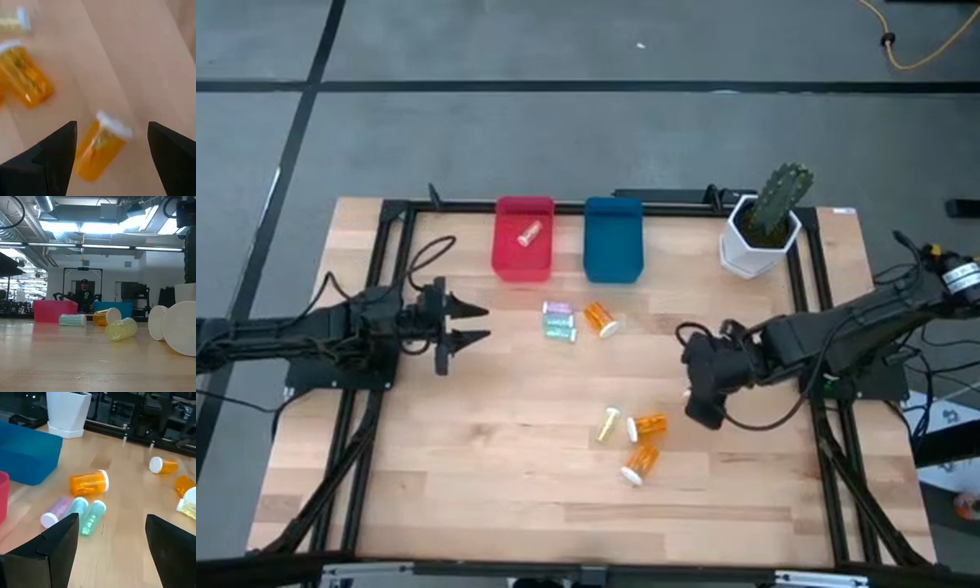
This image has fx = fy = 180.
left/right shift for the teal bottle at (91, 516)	left: 2.0 cm
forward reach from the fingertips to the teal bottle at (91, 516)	15.5 cm
